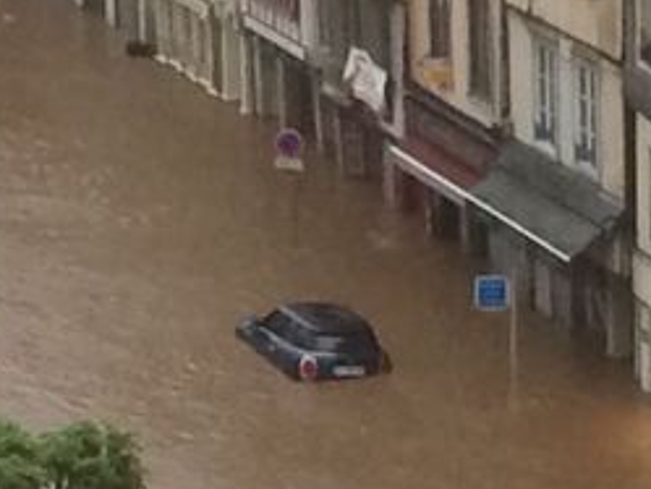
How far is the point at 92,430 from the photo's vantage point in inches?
2729

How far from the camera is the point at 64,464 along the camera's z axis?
6831 centimetres

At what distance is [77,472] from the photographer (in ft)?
224

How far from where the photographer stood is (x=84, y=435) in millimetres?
68932

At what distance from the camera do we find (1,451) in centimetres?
6895

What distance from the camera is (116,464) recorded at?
6843cm
